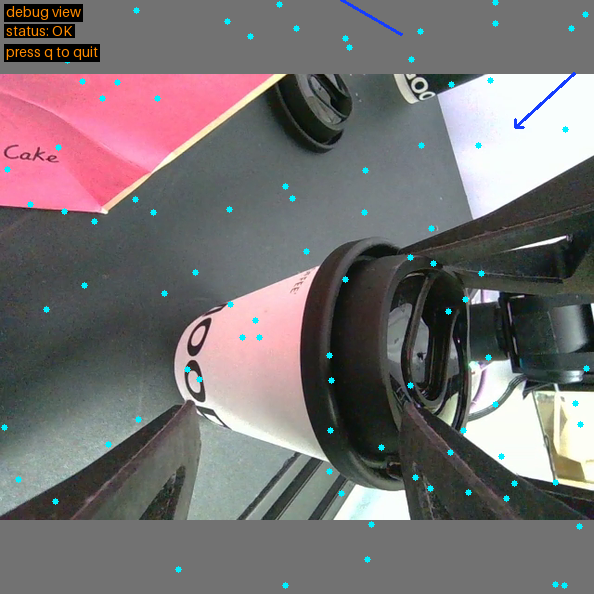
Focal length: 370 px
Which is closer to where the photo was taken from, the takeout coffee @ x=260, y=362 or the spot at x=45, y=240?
the takeout coffee @ x=260, y=362
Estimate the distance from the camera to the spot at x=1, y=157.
120 millimeters
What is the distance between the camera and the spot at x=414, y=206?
426 millimeters
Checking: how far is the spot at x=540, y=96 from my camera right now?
519 millimeters
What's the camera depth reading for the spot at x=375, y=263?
116 millimeters
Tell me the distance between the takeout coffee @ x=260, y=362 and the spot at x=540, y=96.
621 millimeters
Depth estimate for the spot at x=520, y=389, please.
654 millimeters
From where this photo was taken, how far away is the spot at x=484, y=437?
483 millimeters
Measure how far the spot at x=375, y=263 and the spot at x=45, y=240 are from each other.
134 millimeters
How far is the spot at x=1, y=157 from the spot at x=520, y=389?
763 millimeters
